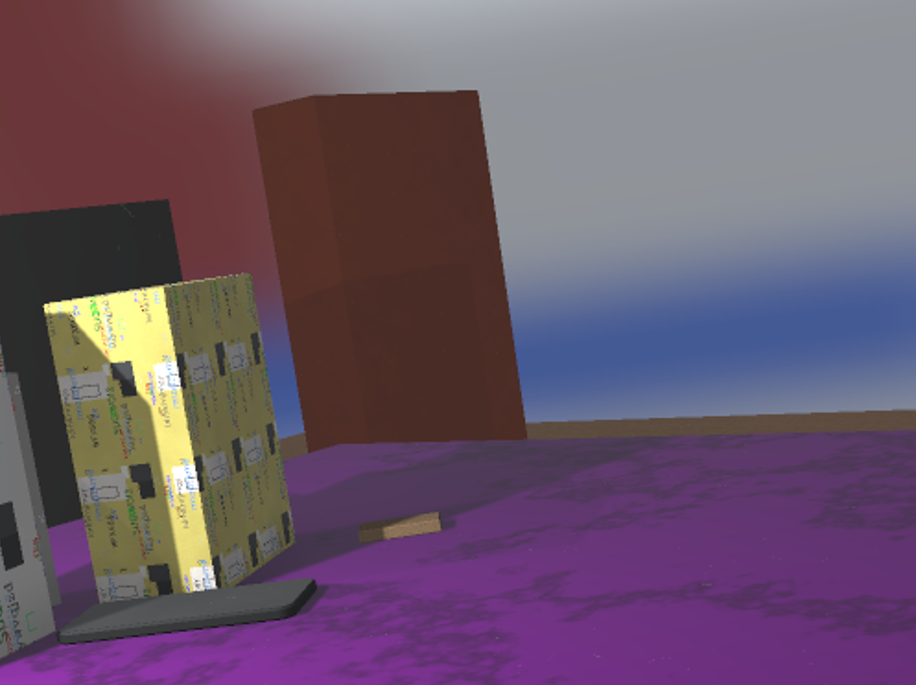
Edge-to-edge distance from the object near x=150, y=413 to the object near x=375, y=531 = 5.2 cm
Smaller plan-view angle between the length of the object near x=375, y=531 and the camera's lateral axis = 1°
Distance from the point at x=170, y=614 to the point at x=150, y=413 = 13.7 cm
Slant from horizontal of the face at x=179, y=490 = 90°
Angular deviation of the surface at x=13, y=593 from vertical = 0°
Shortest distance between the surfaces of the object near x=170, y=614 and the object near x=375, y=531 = 12.6 cm
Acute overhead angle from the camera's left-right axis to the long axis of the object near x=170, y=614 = 7°
